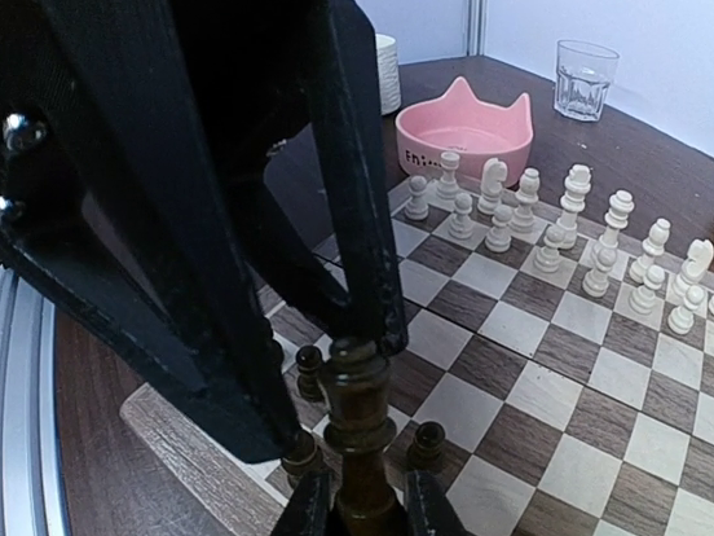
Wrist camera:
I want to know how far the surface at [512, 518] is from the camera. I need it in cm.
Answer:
around 14.2 cm
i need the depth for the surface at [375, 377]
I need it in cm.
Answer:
around 7.1 cm
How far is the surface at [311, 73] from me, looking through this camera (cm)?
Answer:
around 8.2 cm
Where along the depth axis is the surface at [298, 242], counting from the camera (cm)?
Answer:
around 10.9 cm
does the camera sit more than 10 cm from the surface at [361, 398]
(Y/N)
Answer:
N
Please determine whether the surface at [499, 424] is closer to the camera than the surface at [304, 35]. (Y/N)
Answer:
N
